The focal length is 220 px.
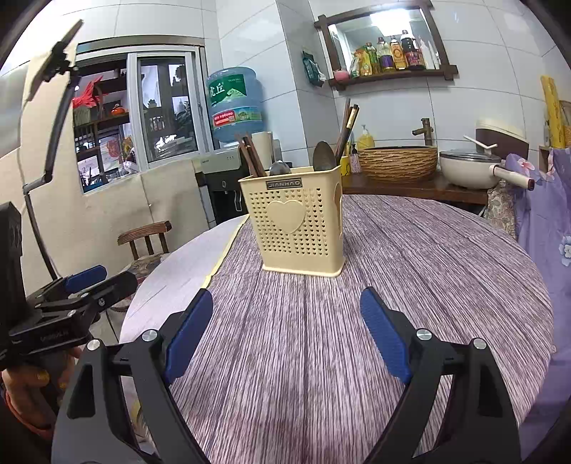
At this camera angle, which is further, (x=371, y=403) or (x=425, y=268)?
(x=425, y=268)

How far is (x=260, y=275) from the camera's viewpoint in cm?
35.2

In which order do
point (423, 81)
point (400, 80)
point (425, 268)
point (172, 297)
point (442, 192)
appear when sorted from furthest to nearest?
point (400, 80) > point (423, 81) > point (442, 192) > point (172, 297) > point (425, 268)

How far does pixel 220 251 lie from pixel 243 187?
20.5 centimetres

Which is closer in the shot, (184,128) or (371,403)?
(371,403)

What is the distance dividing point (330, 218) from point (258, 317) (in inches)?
6.17

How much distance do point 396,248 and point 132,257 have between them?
102.6 cm

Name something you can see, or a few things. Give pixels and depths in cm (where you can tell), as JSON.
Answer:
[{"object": "purple striped cloth", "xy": [393, 286], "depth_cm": 26.4}, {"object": "pot", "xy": [471, 168]}, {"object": "woven basin", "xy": [398, 162], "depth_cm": 73.7}]

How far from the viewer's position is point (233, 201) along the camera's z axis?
107.4 centimetres

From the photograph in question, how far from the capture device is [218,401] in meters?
0.15

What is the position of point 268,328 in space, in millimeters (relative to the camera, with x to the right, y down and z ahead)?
(-20, 114, 238)

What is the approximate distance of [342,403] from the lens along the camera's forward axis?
13.5 centimetres

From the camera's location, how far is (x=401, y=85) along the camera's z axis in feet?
2.91

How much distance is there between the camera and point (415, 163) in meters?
0.72

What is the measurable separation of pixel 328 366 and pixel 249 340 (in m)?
0.09

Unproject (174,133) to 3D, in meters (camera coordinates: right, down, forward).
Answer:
(-0.613, -0.535, 1.014)

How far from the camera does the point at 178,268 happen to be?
1.376ft

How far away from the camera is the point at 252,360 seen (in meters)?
0.20
